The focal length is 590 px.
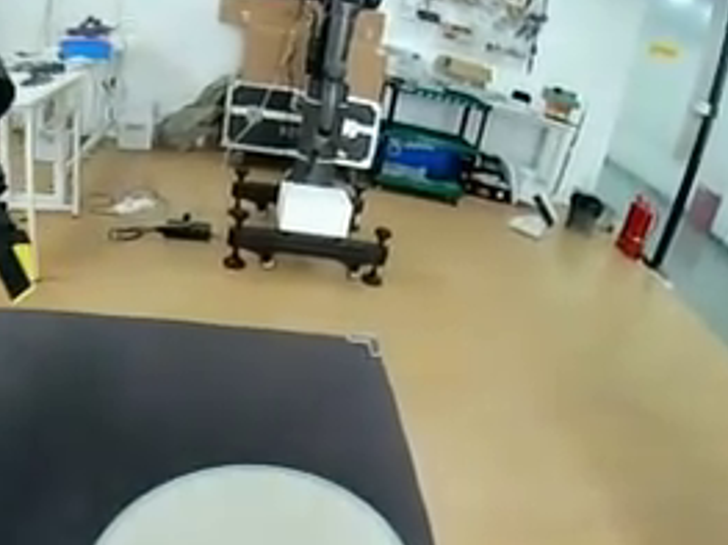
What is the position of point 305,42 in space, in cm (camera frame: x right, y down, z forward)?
(-23.3, -109.7, 261.5)

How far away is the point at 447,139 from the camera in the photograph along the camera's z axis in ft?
13.128

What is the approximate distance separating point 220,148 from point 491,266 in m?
1.970

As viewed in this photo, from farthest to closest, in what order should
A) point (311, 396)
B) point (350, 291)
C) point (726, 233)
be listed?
point (726, 233) > point (350, 291) > point (311, 396)

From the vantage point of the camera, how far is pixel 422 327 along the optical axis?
2.353m

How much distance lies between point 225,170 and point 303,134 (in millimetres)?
1232

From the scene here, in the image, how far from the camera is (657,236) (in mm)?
3977

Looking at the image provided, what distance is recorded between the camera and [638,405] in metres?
2.249

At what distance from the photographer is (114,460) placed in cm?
43.0

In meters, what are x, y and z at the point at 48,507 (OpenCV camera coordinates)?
(-0.238, 0.171, 0.369)

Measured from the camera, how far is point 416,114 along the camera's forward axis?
4.052 meters

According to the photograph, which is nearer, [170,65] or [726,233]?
[726,233]

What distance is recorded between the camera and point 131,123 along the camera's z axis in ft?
12.140

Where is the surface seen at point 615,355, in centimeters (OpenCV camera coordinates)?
(119.5, 33.1, 257.6)

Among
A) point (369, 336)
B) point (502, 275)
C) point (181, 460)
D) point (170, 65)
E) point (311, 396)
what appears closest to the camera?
point (181, 460)

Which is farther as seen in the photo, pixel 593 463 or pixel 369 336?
pixel 369 336

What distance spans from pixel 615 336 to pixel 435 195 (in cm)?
162.2

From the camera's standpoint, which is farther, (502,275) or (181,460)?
(502,275)

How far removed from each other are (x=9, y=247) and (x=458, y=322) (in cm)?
222.4

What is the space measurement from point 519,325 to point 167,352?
2207 mm

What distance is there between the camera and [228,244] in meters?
2.628

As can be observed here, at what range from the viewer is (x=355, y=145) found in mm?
3611

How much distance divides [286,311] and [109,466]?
5.948ft
